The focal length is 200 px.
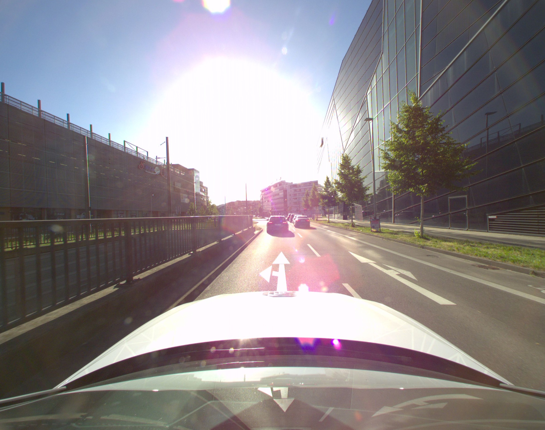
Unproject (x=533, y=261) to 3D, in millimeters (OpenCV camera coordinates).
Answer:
(6848, 1266, 5430)

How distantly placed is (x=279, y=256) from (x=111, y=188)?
66.8m

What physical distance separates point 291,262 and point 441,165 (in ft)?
27.7

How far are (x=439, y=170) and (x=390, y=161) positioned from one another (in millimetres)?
2347

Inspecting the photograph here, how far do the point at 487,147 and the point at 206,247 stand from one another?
612 inches

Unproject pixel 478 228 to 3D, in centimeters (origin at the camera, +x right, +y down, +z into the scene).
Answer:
(1197, 88, 1207)

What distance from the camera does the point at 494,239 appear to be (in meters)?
9.28

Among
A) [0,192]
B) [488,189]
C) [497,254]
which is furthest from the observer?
[0,192]

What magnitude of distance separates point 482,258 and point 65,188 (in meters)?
64.2

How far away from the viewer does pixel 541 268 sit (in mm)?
5061

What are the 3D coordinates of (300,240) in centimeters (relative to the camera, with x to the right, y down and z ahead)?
(144, 154, 1204)

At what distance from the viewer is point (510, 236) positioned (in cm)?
976

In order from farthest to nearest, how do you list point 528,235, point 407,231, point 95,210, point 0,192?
point 95,210, point 0,192, point 407,231, point 528,235

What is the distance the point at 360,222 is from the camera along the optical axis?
26.8m

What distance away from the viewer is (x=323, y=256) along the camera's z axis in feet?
24.5

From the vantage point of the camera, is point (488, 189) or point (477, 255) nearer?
point (477, 255)

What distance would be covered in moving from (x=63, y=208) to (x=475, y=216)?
64530mm

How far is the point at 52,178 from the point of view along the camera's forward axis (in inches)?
1638

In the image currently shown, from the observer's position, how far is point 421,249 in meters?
8.67

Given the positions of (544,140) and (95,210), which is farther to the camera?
(95,210)

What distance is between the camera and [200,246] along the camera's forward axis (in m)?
5.97

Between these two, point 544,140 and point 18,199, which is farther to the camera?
point 18,199

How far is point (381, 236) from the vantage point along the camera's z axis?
41.6 ft
